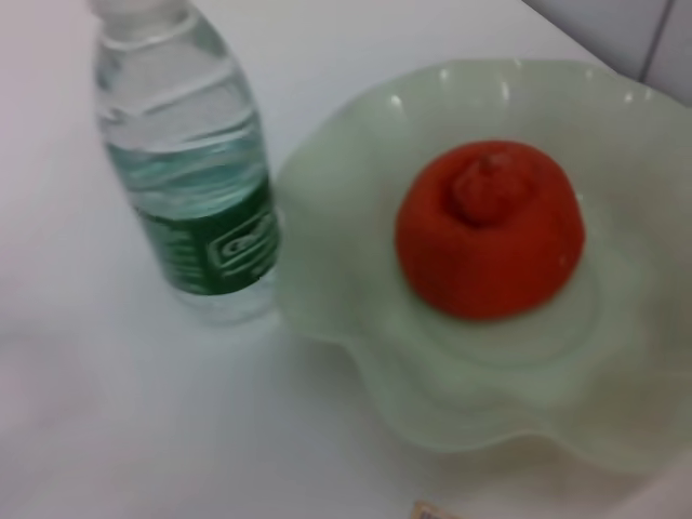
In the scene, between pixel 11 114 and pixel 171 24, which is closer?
pixel 171 24

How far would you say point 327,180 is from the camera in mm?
311

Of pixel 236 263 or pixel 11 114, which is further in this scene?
pixel 11 114

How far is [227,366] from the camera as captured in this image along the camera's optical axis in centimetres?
30.6

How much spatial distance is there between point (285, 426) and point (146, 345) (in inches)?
3.21

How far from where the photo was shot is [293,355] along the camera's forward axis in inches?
12.10

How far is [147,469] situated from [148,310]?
81 mm

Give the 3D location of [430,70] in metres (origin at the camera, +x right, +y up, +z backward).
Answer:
(0.040, 0.098, -0.338)

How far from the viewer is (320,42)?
0.454 metres

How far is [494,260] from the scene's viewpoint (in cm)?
27.4

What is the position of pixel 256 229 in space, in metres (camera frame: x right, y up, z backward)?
(-0.040, 0.013, -0.275)

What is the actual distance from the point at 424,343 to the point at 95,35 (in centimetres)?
34.1

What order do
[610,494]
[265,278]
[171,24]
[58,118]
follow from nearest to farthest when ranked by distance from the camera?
[171,24] → [610,494] → [265,278] → [58,118]

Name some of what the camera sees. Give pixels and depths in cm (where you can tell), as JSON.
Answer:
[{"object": "orange", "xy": [489, 229], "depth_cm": 27.8}, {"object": "bottle", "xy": [196, 174], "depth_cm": 24.0}, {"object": "plate", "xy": [357, 358]}]

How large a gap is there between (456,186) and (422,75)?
3.13 inches

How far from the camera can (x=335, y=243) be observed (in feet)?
0.977

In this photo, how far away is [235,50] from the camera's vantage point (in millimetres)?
454

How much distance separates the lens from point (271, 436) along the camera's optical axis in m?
0.284
